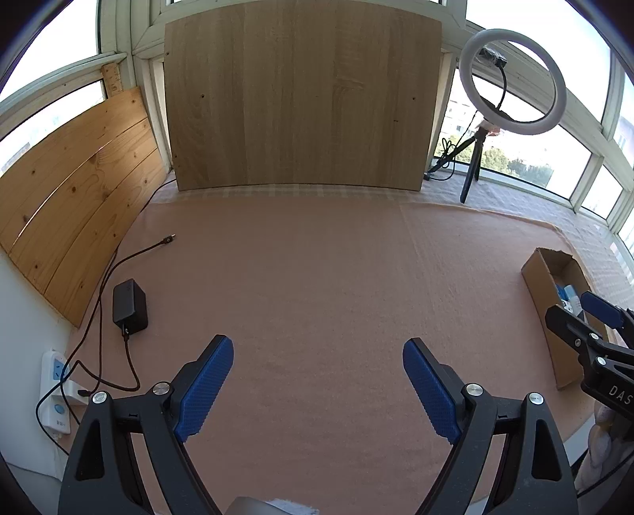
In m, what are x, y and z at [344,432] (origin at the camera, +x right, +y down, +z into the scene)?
(0.027, 0.168, 0.212)

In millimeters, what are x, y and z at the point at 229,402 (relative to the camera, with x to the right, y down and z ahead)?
(-97, 144, 225)

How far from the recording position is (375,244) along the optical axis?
384 millimetres

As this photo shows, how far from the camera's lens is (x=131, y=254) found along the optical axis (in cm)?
35.0

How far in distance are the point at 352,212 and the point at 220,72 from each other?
38.2 centimetres

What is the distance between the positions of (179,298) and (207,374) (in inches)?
10.62

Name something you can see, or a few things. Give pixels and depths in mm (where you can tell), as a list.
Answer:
- white power strip (58, 392)
- black power adapter (130, 305): 248 mm

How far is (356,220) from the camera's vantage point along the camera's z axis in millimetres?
419

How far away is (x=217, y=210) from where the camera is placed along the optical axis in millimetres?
429

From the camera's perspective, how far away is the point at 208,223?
1.323 feet

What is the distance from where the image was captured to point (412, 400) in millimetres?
232

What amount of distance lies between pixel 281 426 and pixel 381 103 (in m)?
0.54

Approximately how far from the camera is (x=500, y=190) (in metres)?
0.57

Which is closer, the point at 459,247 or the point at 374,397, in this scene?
the point at 374,397

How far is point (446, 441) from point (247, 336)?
270mm

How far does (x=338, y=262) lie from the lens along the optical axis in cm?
35.6

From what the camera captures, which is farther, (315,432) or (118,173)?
(118,173)

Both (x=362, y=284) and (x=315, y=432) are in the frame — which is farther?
(x=362, y=284)
